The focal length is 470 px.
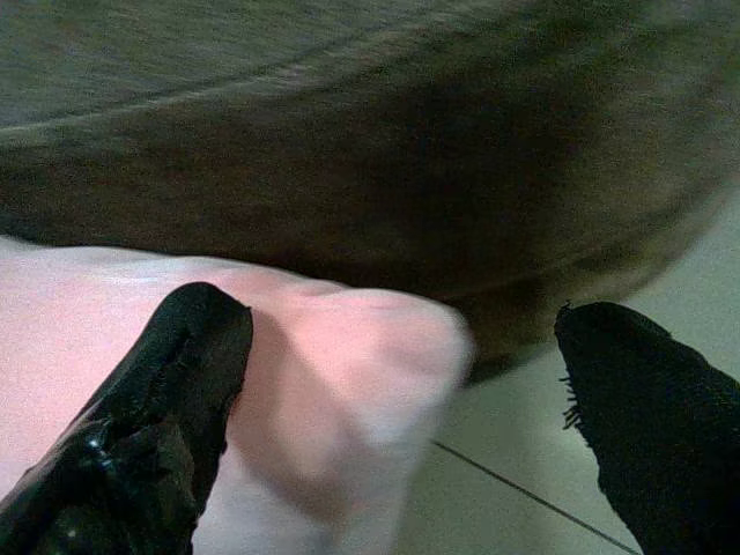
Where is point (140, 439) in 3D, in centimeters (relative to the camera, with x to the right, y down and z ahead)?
(-2.9, 2.1, 6.0)

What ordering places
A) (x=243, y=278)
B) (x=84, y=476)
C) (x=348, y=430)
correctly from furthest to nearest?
(x=243, y=278), (x=348, y=430), (x=84, y=476)

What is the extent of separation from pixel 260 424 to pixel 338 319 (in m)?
0.03

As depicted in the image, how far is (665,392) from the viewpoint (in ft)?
0.23

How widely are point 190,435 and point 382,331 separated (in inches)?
1.87

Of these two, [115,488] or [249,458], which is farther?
[249,458]

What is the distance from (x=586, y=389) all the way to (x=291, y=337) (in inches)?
2.50

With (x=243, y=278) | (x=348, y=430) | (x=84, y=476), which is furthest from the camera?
(x=243, y=278)

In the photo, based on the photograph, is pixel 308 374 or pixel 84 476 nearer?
pixel 84 476

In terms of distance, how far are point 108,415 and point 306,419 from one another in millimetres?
46

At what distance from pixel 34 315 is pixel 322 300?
9.5cm

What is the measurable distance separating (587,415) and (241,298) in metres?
0.08

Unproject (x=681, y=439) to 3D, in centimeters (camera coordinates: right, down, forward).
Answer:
(4.4, 2.3, 6.6)

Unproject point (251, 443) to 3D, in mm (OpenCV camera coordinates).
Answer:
(-26, 37, 103)

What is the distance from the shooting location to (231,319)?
0.303 ft

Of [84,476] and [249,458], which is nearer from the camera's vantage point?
[84,476]

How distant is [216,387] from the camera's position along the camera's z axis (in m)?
0.08

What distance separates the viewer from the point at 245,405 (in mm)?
107

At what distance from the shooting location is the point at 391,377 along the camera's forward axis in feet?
0.33

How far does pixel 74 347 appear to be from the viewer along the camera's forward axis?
0.437 ft

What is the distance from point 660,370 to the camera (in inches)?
2.90

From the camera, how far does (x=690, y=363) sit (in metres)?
0.07

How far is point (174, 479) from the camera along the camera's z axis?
6.2cm
